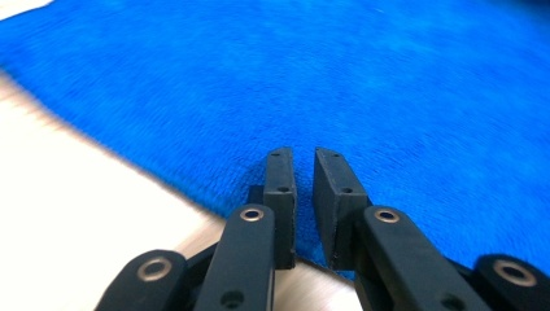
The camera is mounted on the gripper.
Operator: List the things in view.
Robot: Blue cloth, pale wooden surface, black gripper fingers
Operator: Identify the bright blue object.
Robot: A cloth, likely a towel
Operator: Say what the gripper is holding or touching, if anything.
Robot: The gripper isn't holding anything, though its fingertips are at or just above a blue cloth.
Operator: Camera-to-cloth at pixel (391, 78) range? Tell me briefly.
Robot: It's about 19.0 cm away.
